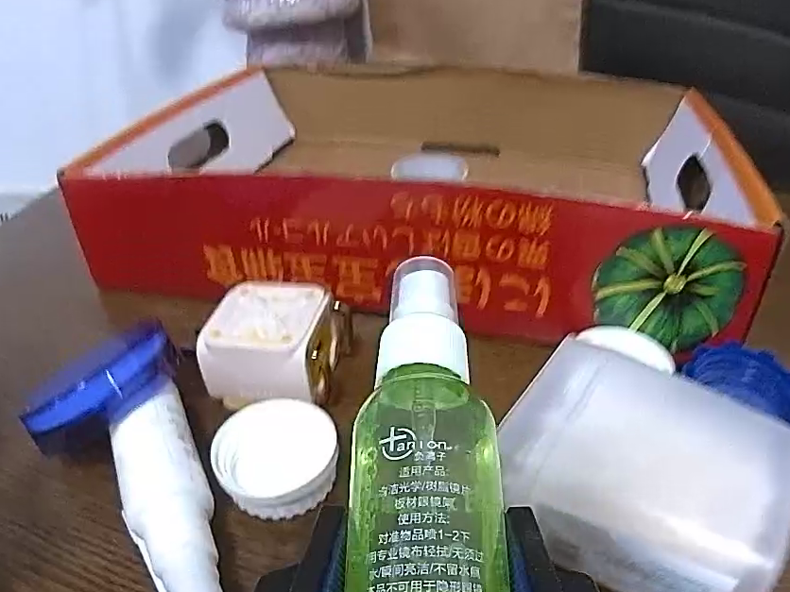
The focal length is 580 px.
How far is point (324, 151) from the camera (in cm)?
41.0
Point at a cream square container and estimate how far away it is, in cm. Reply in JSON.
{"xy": [267, 343], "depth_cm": 18.8}
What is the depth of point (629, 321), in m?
0.21
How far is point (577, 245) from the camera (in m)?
0.20
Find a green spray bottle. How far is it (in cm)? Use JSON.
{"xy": [427, 581], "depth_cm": 9.2}
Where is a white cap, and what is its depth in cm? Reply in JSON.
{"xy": [272, 457], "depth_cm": 17.3}
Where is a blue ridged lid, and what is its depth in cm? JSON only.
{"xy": [750, 382], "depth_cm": 19.0}
